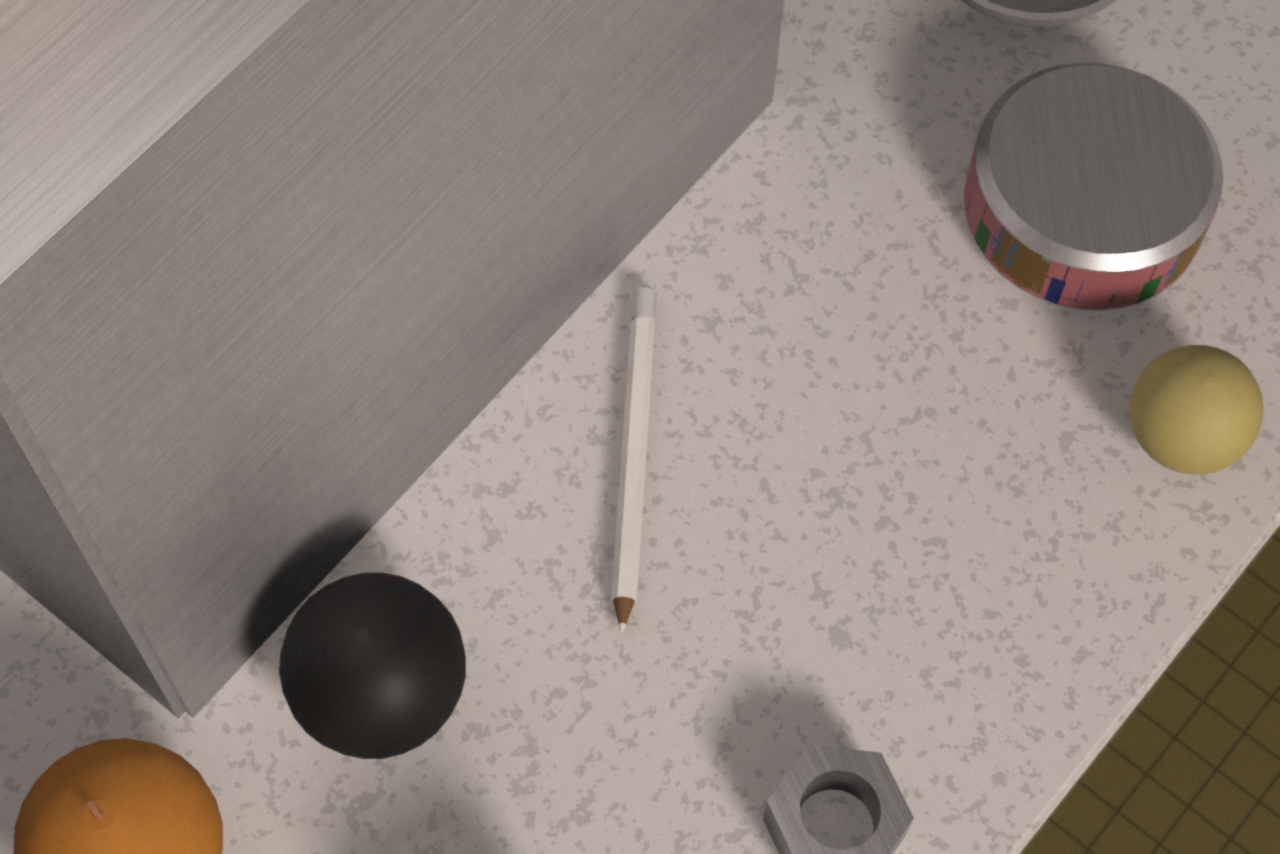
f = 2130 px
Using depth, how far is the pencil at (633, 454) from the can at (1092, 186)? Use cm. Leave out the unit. 18.1
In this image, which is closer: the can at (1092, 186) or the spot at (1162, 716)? can at (1092, 186)
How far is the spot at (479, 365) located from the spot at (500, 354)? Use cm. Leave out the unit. 1.2
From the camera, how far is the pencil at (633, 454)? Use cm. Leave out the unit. 70.6
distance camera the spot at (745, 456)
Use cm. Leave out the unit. 71.5
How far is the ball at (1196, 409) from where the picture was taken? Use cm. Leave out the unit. 67.9
